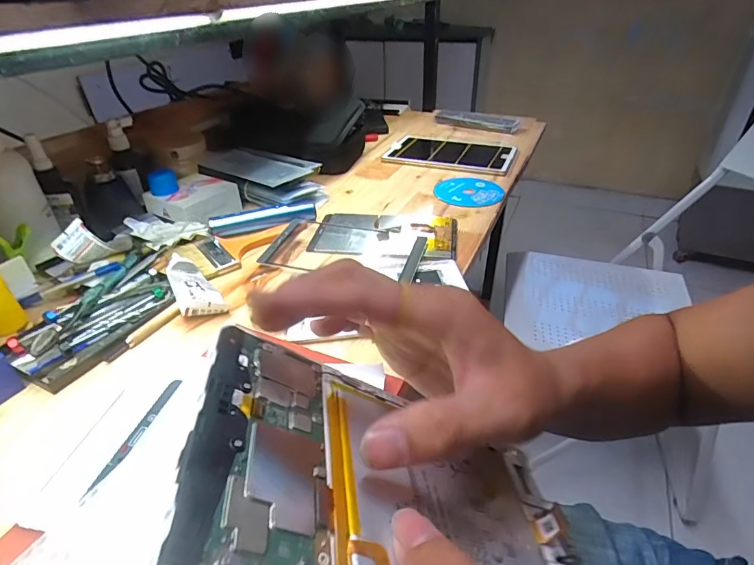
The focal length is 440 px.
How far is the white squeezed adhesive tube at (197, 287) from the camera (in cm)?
50.5
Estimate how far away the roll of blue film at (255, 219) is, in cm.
64.3
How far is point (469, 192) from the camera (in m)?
0.735
